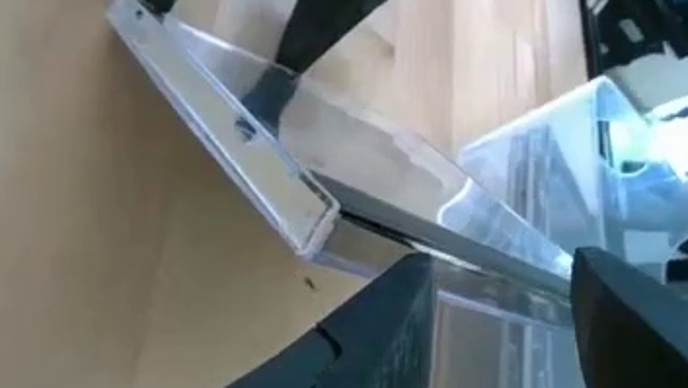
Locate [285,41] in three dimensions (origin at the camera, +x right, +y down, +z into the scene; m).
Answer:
(-0.022, -0.060, 0.250)

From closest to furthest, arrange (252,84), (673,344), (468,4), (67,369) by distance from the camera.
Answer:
1. (673,344)
2. (67,369)
3. (252,84)
4. (468,4)

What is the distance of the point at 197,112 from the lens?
6.33 inches

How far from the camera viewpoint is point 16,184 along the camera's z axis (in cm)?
16.9

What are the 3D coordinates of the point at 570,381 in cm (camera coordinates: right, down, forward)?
(8.7, 7.2, 23.6)

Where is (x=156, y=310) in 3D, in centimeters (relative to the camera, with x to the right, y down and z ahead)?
(-5.2, 3.3, 18.8)

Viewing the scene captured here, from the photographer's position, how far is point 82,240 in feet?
0.585

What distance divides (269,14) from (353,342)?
0.201 m

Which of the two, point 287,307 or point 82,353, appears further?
point 287,307

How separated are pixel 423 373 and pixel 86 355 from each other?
110 millimetres

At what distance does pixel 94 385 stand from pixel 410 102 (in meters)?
0.188

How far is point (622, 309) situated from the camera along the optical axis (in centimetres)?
7.7

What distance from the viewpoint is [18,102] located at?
174mm

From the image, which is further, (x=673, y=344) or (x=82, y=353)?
(x=82, y=353)

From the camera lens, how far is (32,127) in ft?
0.575

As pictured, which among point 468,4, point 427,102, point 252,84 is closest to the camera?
point 252,84

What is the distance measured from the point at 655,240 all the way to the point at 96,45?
308 millimetres

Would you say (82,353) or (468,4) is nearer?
(82,353)

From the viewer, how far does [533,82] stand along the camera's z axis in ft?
1.369

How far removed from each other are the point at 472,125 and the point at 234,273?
182 millimetres

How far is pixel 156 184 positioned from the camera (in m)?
0.198

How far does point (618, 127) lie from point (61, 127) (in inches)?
10.36

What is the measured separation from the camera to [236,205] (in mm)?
217
